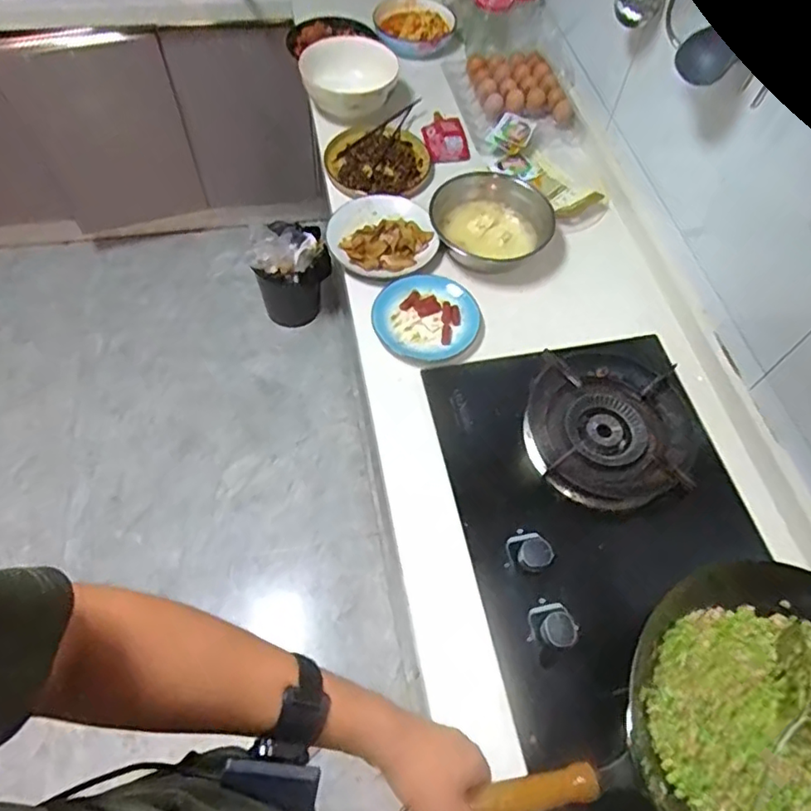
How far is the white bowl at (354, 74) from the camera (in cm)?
119.6
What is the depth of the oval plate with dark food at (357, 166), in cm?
116.4
